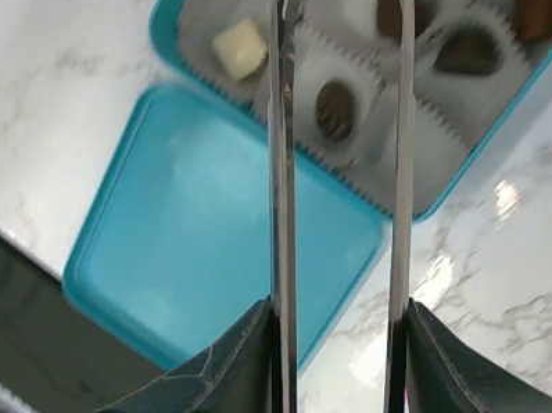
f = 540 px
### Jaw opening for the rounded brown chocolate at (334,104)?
2.4 cm

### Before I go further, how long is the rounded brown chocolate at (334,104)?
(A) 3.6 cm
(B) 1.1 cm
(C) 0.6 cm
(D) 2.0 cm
A

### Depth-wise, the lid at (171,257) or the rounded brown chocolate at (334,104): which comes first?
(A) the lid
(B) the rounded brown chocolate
B

